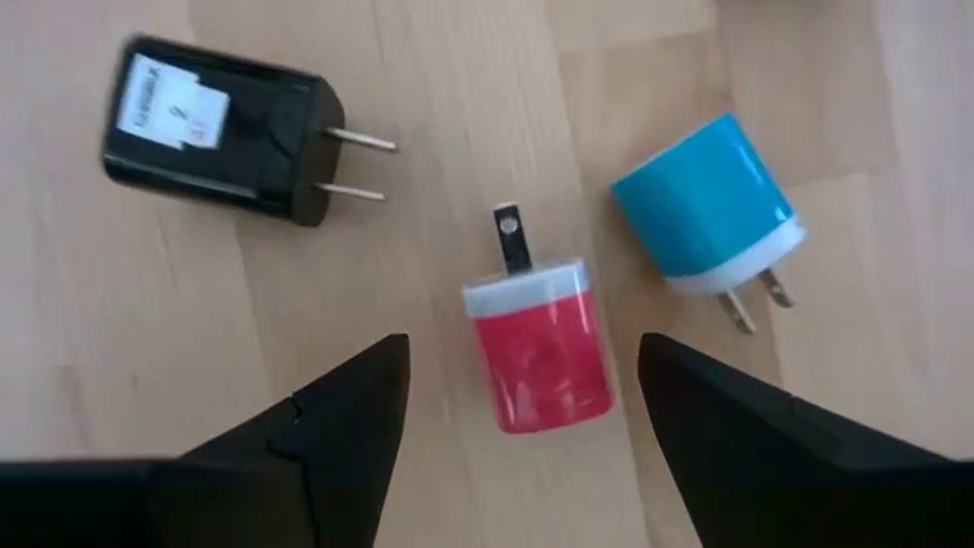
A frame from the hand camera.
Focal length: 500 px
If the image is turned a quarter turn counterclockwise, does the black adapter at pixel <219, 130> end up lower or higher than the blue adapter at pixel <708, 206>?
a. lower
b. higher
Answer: a
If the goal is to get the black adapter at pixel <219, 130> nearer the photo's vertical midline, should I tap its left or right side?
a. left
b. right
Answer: a
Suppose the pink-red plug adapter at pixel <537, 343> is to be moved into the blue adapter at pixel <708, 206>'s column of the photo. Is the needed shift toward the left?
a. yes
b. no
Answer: b
